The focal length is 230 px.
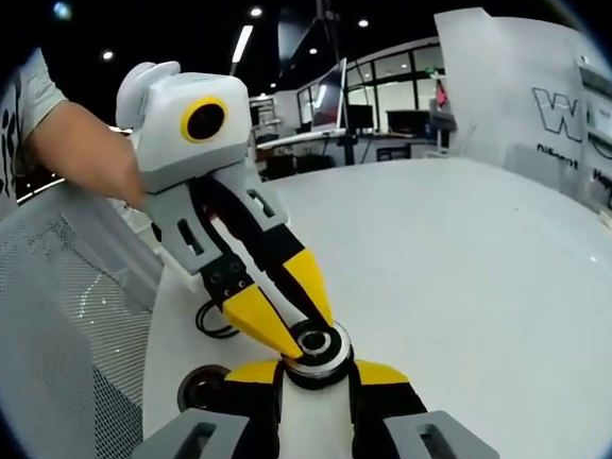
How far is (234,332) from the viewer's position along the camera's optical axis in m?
0.146

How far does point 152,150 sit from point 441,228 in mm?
283

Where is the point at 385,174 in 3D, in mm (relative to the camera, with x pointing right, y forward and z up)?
(179, 484, 128)

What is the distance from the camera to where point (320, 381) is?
102 mm

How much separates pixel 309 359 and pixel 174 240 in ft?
0.321

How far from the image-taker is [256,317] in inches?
4.15

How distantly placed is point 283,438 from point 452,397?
0.308 ft

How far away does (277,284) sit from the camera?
138mm

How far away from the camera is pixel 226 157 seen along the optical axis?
0.123 m

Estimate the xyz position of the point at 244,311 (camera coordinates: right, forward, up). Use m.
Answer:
(-0.031, 0.105, -0.041)

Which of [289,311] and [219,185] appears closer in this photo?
[219,185]

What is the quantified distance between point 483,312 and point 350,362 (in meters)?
0.110

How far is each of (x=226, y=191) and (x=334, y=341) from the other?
0.111 meters

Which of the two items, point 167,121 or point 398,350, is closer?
point 167,121

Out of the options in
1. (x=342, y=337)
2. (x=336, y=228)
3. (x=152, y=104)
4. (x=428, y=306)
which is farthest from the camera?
(x=336, y=228)

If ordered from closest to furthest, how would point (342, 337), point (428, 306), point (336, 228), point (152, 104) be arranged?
point (152, 104)
point (342, 337)
point (428, 306)
point (336, 228)

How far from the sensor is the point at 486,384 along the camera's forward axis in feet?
0.246

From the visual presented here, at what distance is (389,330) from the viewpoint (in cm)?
13.1

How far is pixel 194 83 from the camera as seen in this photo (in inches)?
3.33

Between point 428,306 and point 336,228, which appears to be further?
point 336,228

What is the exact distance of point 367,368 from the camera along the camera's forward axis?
0.280 feet

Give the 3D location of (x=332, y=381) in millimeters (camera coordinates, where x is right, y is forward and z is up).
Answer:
(14, 104, -84)

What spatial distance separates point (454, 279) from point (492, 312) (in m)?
0.048
